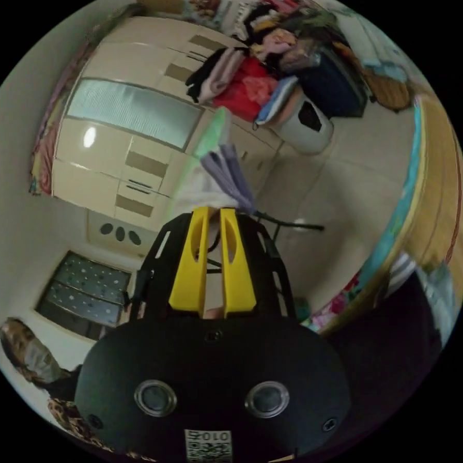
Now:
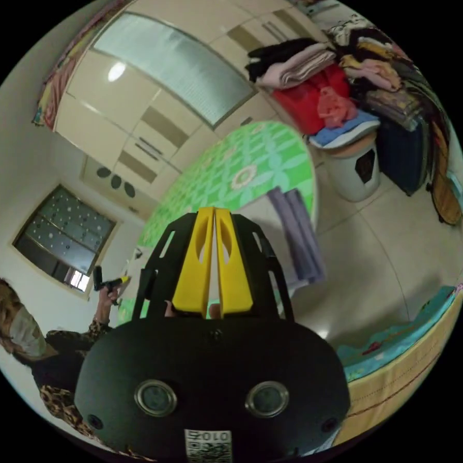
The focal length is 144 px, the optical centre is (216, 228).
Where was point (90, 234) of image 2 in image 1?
[109, 289]
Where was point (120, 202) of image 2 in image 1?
[129, 252]
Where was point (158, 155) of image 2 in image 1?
[148, 189]
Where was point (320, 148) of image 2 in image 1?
[264, 124]
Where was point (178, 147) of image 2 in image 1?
[162, 177]
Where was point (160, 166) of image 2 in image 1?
[153, 198]
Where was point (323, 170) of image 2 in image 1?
[287, 146]
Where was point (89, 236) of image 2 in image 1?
[108, 291]
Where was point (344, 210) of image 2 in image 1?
[316, 162]
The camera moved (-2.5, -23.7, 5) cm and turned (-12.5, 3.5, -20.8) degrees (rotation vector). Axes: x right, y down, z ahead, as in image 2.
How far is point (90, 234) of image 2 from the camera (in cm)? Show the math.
Same point in image 1: (109, 289)
Lens distortion: too large to triangulate
Depth by eye: about 176.0 cm
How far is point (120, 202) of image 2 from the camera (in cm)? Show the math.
Same point in image 1: (129, 252)
Lens distortion: too large to triangulate
Depth by eye: about 213.7 cm
